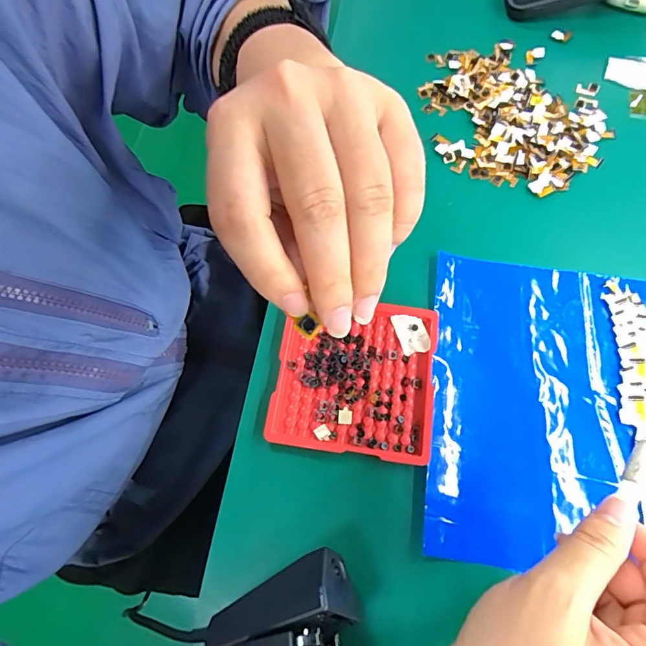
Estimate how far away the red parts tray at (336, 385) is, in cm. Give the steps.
Endpoints: (269, 397), (433, 397)
Actual size ≈ 10.6 cm
Apparent size = 433 − 269 = 164 px
Focal length ≈ 440 px
Distance = focal length × actual size ÷ apparent size = 440 × 10.6 ÷ 164 = 28.4 cm
